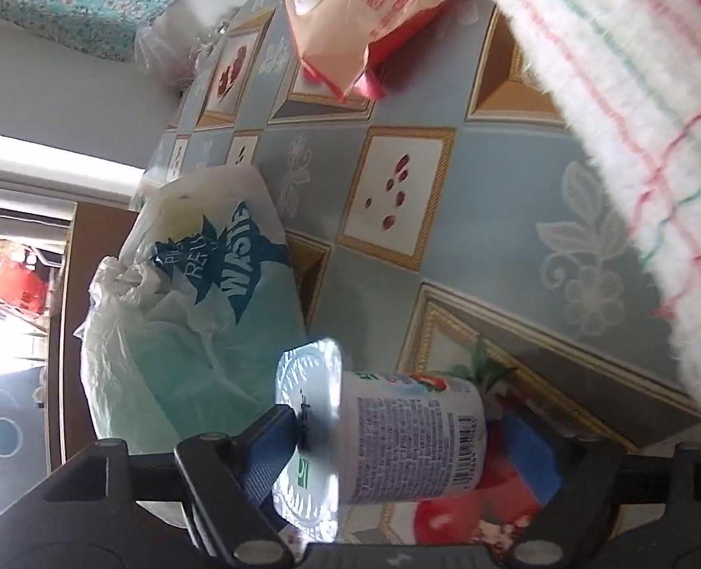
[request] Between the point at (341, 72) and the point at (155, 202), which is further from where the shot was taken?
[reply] That would be the point at (155, 202).
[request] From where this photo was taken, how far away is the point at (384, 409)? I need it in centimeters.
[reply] Roughly 11.9 centimetres from the viewpoint.
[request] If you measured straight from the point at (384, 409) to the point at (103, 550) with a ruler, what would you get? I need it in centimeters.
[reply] About 8.0 centimetres apart.
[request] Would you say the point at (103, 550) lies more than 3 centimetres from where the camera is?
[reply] Yes.
